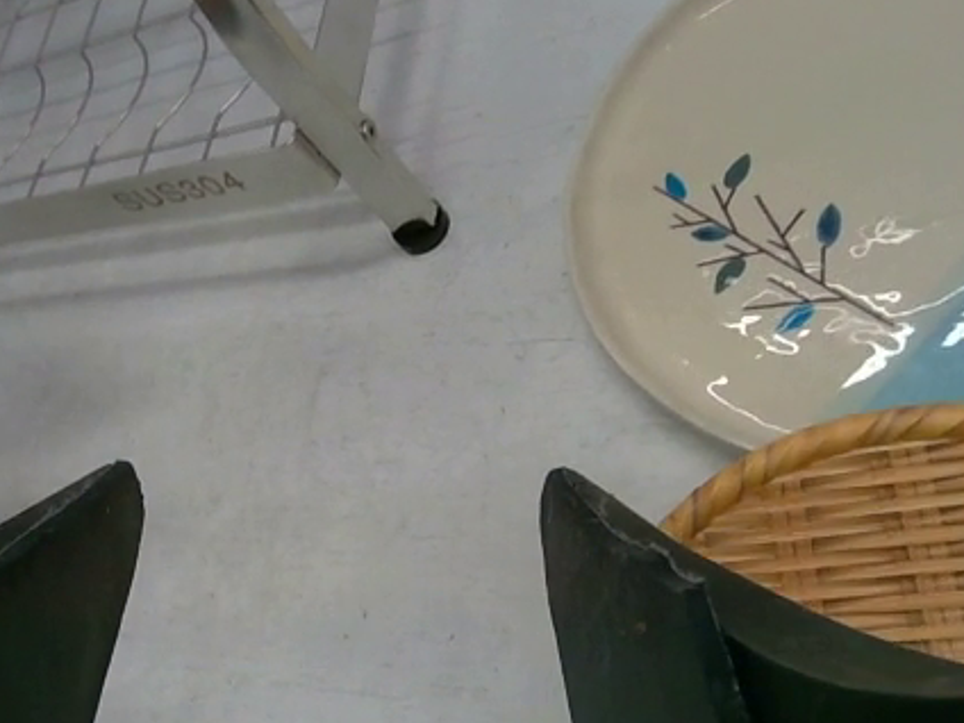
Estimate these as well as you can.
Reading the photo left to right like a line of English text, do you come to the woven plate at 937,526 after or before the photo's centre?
after
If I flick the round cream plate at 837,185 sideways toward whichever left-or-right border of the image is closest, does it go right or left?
right
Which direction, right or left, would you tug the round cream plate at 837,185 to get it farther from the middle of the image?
right
